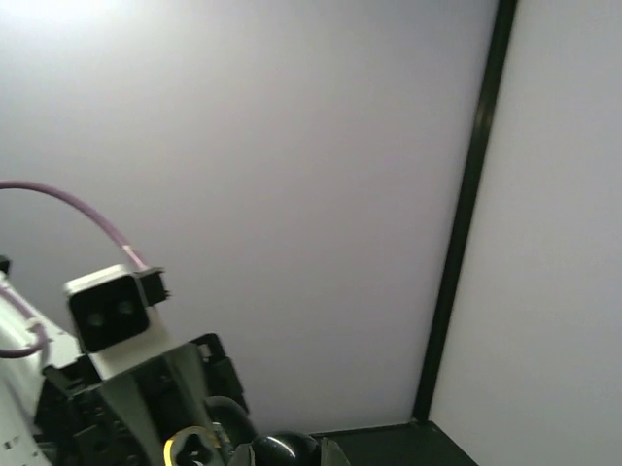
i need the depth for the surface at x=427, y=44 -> Approx. 83.0 cm.
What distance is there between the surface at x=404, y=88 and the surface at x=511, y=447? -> Approx. 70.0 cm.
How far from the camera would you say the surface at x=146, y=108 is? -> Approx. 66.1 cm.
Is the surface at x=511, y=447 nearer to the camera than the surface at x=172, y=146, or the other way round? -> The surface at x=172, y=146.
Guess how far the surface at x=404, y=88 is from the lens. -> Approx. 83.2 cm.
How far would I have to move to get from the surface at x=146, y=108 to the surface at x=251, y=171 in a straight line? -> Approx. 20.4 cm.
